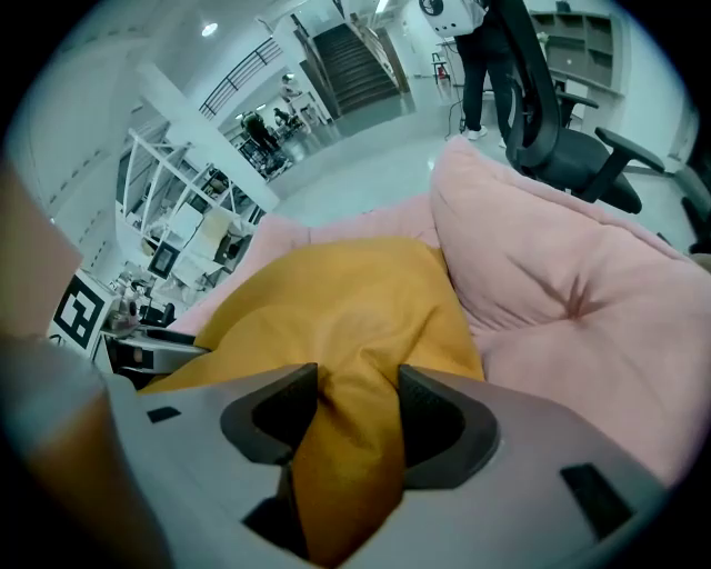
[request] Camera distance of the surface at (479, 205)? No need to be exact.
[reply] 0.2 metres
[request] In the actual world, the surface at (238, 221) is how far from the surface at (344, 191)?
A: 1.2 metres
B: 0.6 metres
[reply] A
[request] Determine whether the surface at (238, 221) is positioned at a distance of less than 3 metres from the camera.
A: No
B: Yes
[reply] B
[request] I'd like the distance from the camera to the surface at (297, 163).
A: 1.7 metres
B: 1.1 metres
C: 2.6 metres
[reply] A
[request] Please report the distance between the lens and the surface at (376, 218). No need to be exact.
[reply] 0.5 metres
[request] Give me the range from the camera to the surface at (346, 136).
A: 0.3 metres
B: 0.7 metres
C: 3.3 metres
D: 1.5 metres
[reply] D
